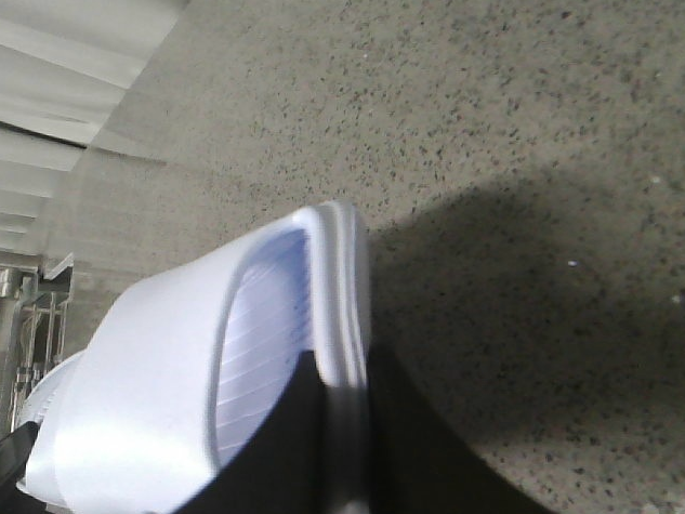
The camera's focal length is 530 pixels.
Q1. Can you tell if the spot at pixel <358, 372> is more than 3 in away from the camera?
A1. yes

Q2. How far back from the lens is the spot at pixel <192, 390>?
A2. 5.5 in

Q3. Say the depth of the spot at pixel <351, 110>.
A3. 11.8 in

Q4. In terms of depth, which comes first from the camera: the spot at pixel <103, 360> or the spot at pixel <247, 129>?
A4. the spot at pixel <103, 360>

